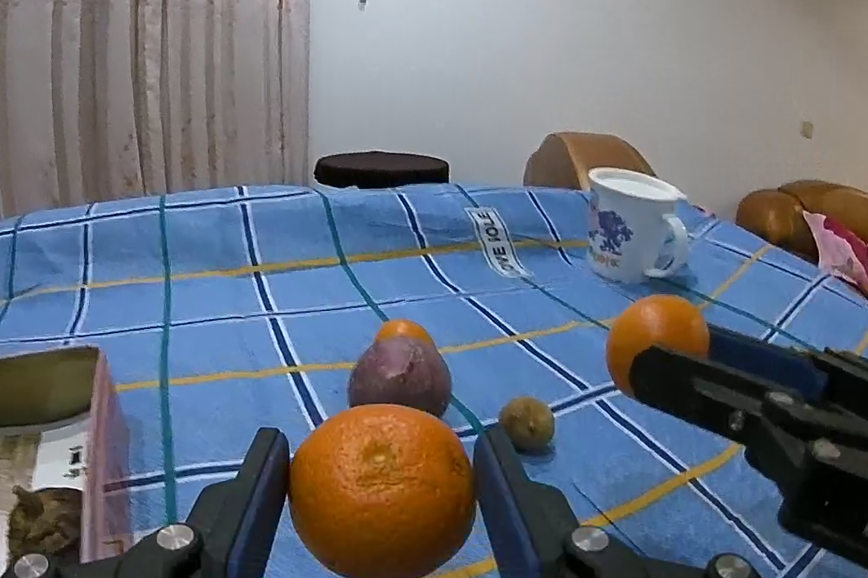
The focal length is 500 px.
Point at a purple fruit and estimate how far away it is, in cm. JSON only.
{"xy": [399, 376], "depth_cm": 22.0}
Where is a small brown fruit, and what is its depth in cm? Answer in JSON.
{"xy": [526, 424], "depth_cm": 22.8}
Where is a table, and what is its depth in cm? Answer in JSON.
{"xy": [210, 305], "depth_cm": 37.4}
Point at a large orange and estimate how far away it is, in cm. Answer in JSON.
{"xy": [383, 495], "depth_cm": 10.2}
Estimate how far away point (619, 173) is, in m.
0.474
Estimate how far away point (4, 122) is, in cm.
93.1
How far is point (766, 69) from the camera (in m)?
1.947
